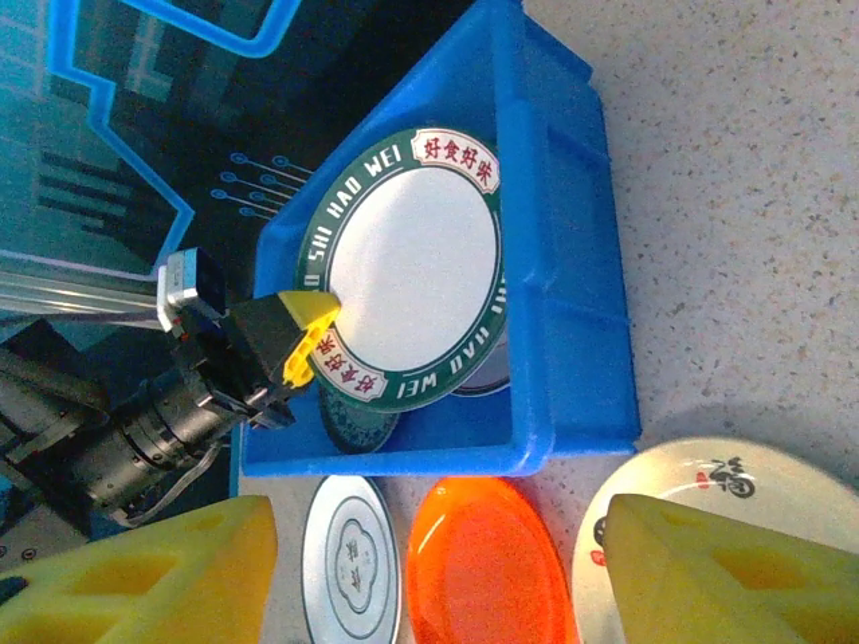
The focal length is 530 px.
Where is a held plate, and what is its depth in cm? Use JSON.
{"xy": [410, 262], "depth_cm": 33.4}
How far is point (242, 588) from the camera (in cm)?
7.9
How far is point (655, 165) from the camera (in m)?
0.287
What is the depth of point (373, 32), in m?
0.427
